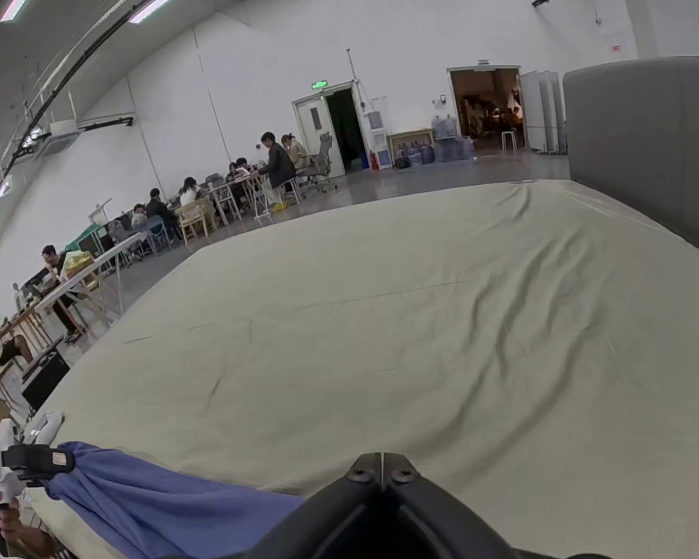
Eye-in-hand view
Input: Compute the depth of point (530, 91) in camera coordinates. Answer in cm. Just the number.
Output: 488.3
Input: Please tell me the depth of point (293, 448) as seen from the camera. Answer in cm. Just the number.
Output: 31.8
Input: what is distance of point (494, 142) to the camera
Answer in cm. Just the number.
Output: 654.5
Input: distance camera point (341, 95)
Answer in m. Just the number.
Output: 6.213
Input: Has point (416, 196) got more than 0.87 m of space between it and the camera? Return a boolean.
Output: True
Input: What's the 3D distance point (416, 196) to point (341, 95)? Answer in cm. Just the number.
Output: 632.7
